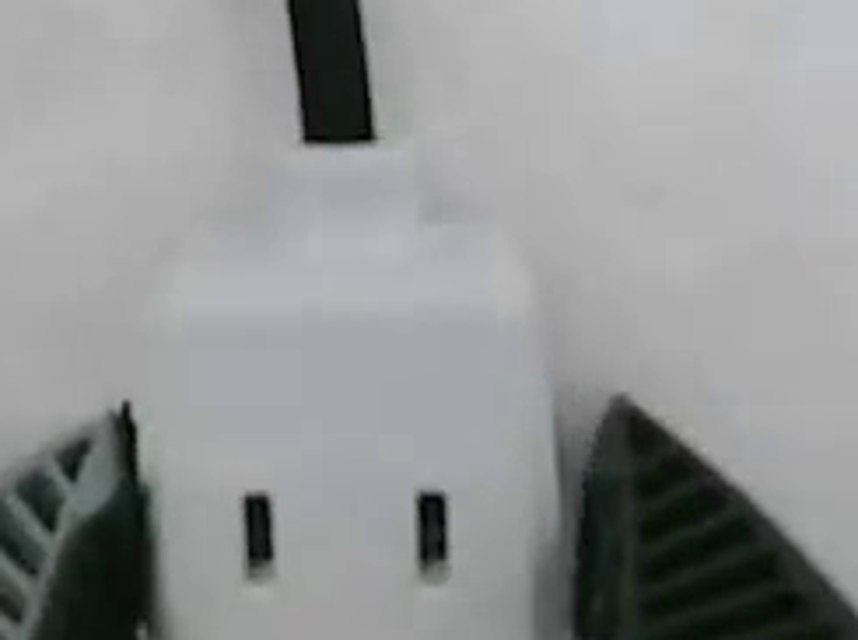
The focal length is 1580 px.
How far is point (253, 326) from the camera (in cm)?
11.0
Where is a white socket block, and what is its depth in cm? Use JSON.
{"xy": [341, 410], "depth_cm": 11.0}
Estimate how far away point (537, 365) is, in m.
0.110
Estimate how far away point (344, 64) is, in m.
0.115
